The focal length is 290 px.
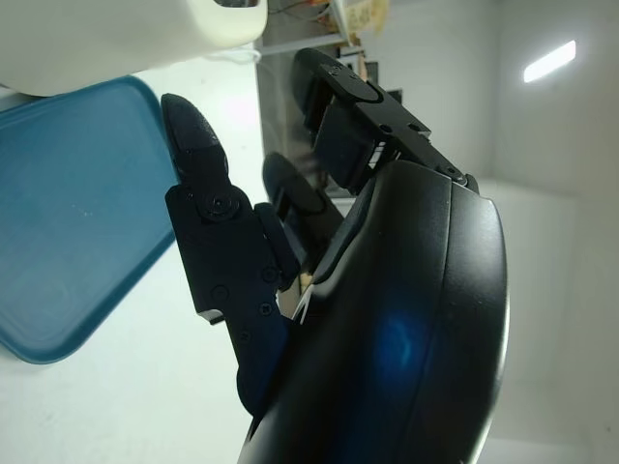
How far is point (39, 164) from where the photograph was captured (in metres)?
0.208

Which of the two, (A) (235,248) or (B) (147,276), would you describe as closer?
(A) (235,248)

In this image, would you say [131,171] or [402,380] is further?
[131,171]

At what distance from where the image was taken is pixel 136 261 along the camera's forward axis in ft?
0.969

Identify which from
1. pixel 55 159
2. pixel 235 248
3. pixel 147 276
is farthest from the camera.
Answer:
pixel 147 276

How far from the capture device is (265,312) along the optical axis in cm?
7.1

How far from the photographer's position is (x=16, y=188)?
0.195m

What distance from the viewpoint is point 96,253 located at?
9.97 inches

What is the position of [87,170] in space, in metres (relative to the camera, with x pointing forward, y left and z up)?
(0.244, 0.180, 0.049)

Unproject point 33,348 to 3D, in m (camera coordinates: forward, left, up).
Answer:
(0.206, 0.194, -0.087)

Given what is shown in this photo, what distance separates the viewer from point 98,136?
0.252m

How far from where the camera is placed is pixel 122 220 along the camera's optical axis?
27.8cm

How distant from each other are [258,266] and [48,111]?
244 millimetres

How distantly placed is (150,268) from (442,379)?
1.054 ft

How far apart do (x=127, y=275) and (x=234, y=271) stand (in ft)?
0.862

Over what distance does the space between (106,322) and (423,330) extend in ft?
0.980

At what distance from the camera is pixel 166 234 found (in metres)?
0.333

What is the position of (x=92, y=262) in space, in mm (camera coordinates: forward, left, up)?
(250, 180, -29)

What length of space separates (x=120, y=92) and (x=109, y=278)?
0.571 feet

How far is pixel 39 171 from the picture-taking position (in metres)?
0.209

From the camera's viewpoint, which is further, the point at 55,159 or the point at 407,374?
the point at 55,159

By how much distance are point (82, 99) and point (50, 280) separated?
0.147 m

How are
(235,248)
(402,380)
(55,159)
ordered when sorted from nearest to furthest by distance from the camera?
(402,380), (235,248), (55,159)
